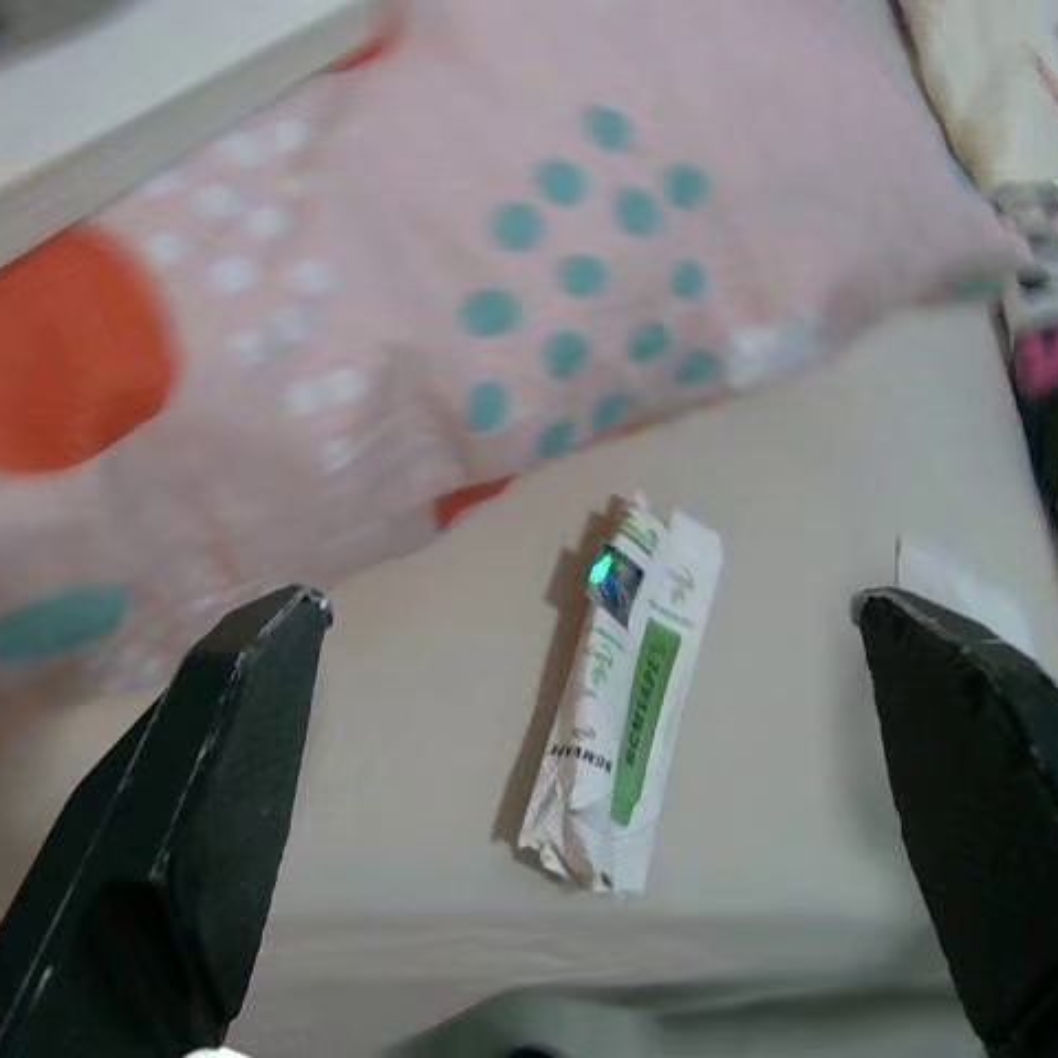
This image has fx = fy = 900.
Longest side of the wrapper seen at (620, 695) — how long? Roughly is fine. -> ~16 cm
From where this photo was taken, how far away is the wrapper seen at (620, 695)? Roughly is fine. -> ~34 cm
